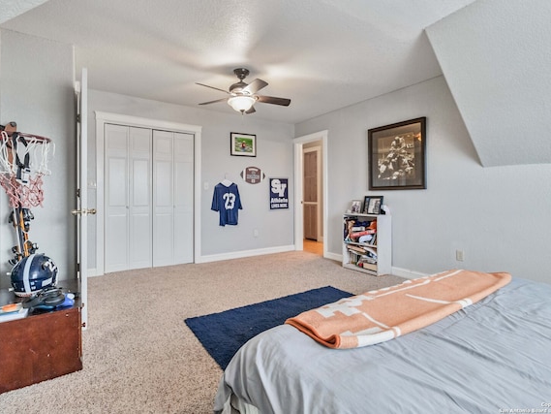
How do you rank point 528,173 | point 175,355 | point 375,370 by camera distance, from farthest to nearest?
point 528,173, point 175,355, point 375,370

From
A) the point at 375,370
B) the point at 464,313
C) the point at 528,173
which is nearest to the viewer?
the point at 375,370

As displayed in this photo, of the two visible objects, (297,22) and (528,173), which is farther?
(528,173)

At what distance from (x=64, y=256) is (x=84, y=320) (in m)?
0.58

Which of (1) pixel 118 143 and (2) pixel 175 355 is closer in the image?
(2) pixel 175 355

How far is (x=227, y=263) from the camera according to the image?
179 inches

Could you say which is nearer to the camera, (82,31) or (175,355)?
(175,355)

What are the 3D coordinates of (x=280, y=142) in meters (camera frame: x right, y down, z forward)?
(0.09, -1.22, 5.45)

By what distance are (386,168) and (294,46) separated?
6.85ft

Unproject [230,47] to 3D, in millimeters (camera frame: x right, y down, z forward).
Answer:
(-416, -1481, 2698)

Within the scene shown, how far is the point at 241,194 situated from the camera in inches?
198

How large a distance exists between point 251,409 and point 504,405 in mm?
711

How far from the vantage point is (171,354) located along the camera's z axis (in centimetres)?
193

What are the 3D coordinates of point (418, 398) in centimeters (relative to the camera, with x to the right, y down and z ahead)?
(34, 46, 70)

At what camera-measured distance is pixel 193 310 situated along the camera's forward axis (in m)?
2.67

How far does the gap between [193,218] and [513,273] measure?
160 inches

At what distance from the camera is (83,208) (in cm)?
214

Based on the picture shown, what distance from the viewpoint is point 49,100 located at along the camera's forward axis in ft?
7.88

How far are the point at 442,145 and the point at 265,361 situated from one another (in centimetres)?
335

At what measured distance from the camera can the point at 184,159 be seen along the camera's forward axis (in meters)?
4.50

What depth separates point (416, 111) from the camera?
3.61 metres

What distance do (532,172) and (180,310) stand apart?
3.52 m

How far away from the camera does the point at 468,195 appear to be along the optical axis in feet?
10.4
